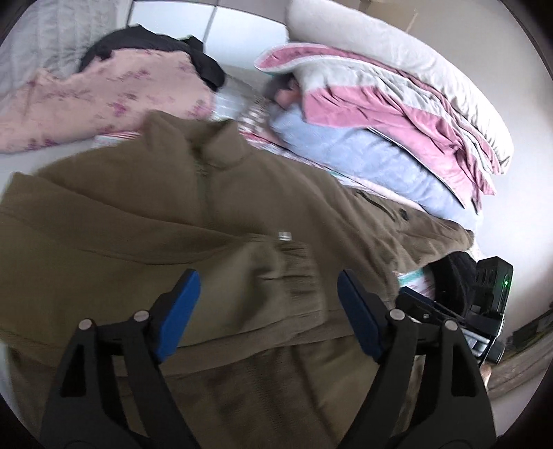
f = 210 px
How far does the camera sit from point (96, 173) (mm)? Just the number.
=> 230
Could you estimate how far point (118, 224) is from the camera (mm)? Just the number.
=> 214
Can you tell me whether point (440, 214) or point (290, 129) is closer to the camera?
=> point (290, 129)
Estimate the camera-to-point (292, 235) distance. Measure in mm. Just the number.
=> 306
